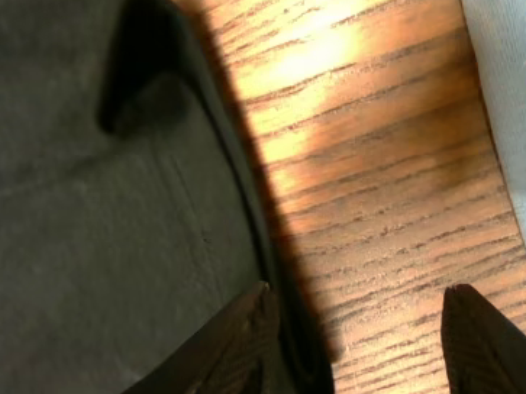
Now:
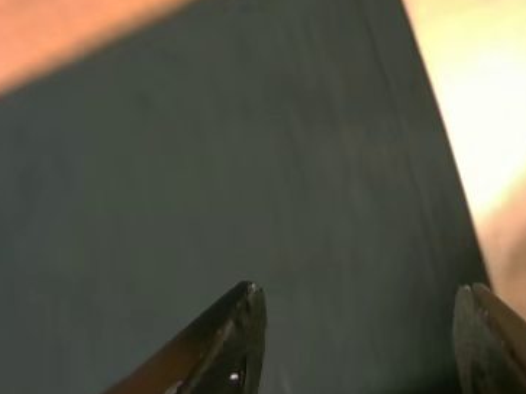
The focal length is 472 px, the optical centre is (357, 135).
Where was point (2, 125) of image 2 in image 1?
out of view
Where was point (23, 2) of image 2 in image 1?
out of view
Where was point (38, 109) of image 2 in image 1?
out of view
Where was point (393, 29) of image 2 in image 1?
out of view
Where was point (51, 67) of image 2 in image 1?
out of view
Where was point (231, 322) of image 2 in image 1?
on the gripper
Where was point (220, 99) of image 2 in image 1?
out of view
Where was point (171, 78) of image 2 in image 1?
out of view
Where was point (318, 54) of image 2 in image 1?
out of view
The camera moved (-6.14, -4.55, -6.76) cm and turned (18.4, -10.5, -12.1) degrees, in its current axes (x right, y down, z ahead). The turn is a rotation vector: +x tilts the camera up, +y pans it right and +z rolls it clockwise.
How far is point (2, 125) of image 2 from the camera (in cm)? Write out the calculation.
In image 1: out of view, so can't triangulate
Depth by eye ≈ 28.5 cm
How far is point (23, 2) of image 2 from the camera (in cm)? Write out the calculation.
In image 1: out of view, so can't triangulate
Depth by eye ≈ 29.0 cm
